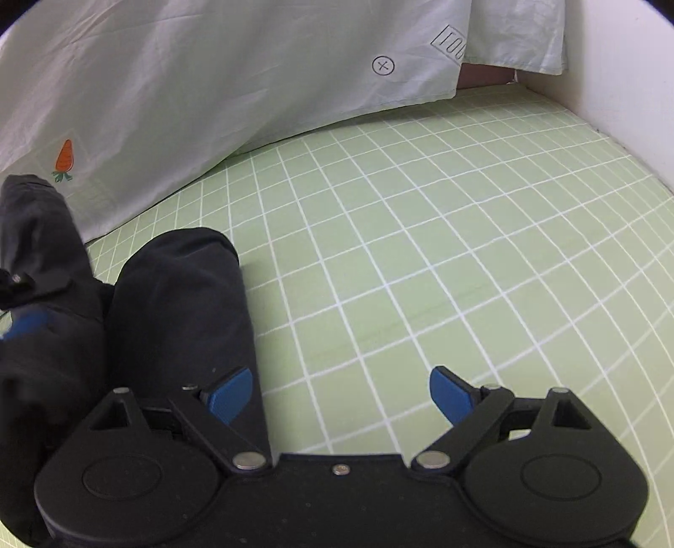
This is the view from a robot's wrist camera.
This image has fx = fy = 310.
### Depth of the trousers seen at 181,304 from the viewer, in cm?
20.6 centimeters

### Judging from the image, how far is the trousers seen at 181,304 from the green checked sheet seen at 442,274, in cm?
19.9 centimeters

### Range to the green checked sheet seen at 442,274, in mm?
236 millimeters

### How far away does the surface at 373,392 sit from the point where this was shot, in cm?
19.4 centimeters

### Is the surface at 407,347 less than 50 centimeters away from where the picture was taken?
Yes

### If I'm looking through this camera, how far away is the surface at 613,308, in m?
0.187 meters

